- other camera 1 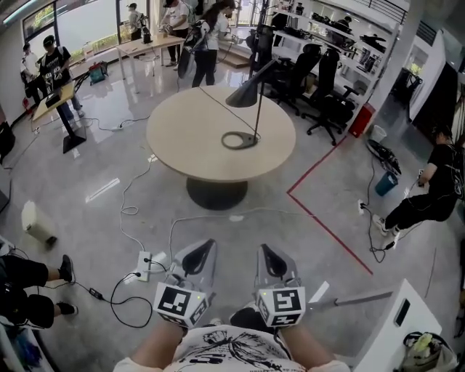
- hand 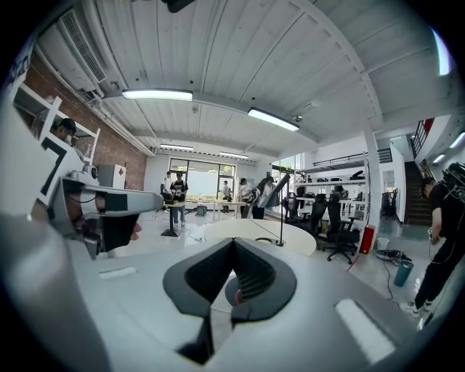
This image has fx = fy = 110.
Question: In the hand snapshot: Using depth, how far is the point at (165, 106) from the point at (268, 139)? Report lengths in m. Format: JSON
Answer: {"result_m": 2.60}

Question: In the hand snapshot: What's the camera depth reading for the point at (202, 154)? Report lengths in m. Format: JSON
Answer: {"result_m": 4.13}

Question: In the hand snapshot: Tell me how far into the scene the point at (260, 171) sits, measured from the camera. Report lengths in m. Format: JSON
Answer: {"result_m": 4.56}

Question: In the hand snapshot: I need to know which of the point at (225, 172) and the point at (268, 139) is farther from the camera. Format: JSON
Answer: {"result": "point at (225, 172)"}

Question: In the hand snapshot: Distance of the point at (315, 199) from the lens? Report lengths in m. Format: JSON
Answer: {"result_m": 1.58}

